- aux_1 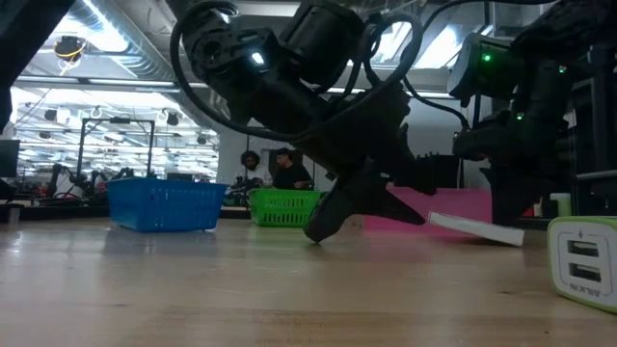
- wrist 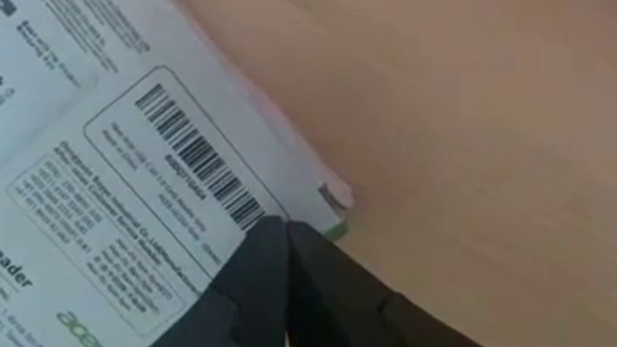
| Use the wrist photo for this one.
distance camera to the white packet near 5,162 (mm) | 94 |
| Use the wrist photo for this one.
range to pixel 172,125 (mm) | 98 |
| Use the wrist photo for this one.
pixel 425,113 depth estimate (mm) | 110 |
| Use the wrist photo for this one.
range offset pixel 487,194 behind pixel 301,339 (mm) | 25 |
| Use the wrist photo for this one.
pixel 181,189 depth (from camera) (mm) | 100 |
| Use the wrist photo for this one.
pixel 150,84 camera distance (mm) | 97 |
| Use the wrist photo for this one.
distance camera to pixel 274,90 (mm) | 110 |
